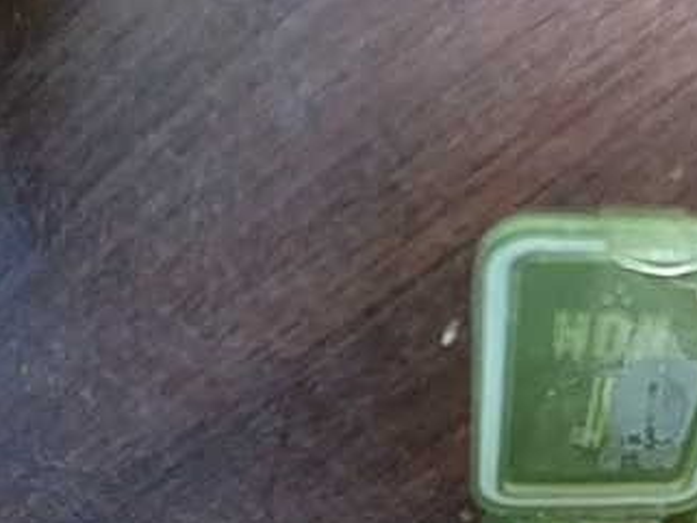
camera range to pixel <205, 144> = 12.0 cm
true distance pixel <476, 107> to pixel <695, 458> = 6.2 cm
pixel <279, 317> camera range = 11.6 cm
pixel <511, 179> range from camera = 10.8 cm
